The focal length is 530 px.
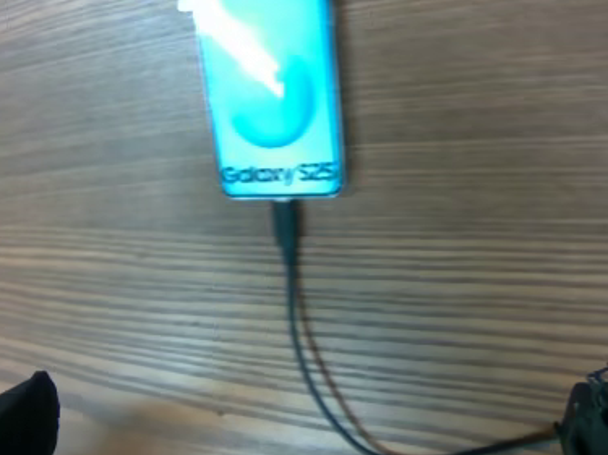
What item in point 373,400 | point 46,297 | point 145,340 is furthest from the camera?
point 46,297

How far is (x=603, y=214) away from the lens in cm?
22.1

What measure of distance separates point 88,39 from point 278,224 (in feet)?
0.505

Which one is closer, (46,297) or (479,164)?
(479,164)

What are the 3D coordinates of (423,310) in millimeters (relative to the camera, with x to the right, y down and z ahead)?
(60, 41, 264)

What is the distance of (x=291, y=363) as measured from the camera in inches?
11.95

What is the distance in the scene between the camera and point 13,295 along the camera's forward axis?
15.02 inches

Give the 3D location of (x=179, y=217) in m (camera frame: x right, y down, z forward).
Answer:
(-0.072, -0.006, 0.307)

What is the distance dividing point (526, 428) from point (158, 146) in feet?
0.805

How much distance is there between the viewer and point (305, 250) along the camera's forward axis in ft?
0.921

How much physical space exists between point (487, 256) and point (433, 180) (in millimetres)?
44

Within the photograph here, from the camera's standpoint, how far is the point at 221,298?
0.311m

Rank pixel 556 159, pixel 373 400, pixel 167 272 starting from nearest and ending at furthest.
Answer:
pixel 556 159, pixel 373 400, pixel 167 272

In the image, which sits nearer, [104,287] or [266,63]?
[266,63]

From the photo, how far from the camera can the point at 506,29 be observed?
217 millimetres

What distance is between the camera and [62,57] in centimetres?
31.0

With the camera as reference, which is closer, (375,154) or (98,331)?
(375,154)

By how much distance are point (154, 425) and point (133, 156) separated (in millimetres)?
184

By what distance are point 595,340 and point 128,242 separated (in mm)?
260

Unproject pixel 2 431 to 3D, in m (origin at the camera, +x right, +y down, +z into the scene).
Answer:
(-0.045, 0.030, 0.079)

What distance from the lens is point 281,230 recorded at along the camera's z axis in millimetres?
282

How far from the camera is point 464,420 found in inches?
10.69

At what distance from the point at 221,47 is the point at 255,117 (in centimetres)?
3.8
